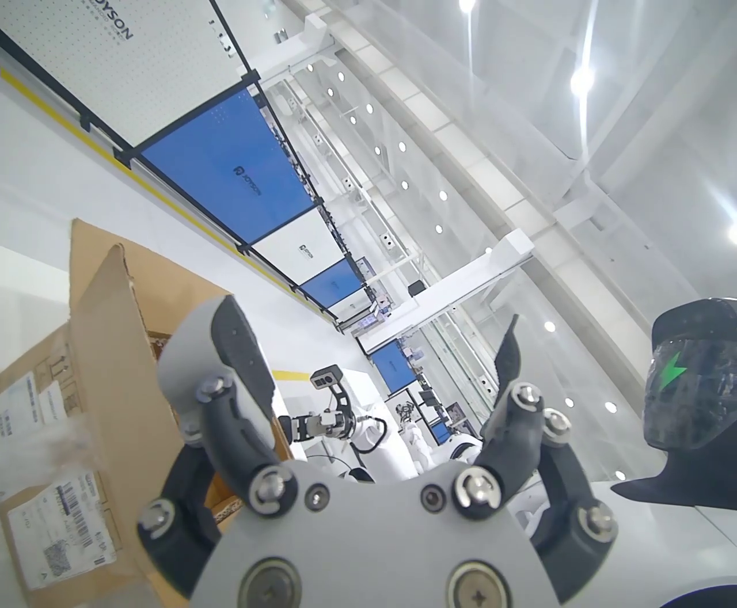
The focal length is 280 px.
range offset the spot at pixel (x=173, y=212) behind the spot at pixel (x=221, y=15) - 0.69 m
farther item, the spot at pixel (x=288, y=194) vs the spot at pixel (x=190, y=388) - the spot at pixel (x=288, y=194)
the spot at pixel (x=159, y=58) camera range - 1.52 m
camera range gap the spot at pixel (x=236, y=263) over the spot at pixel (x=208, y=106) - 1.00 m
